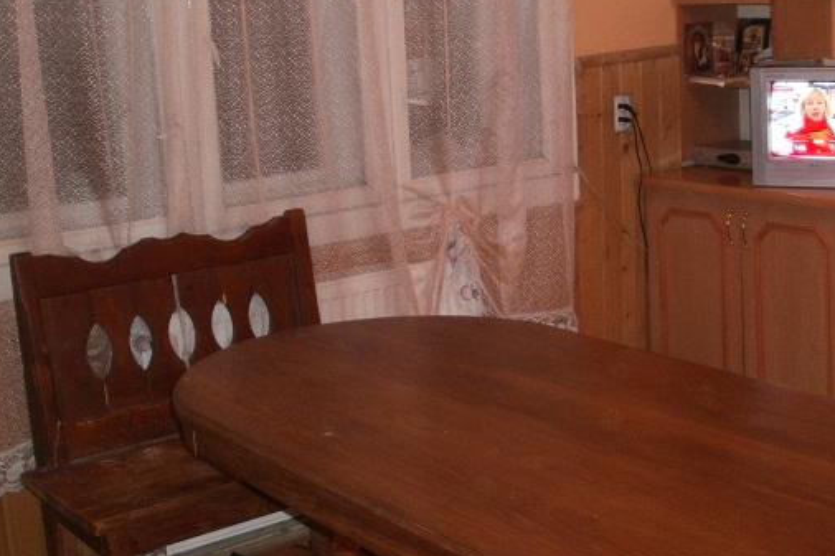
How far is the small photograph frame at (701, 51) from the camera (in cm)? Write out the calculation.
Edge pixels: (699, 21), (698, 74)
Physical size ≈ 17.5 cm
Size in the image = √((699 − 698)² + (74 − 21)²) = 53 px
Focal length ≈ 1330 px
Distance from the camera = focal length × physical size / size in the image = 1330 × 17.5 / 53 = 439.2 cm
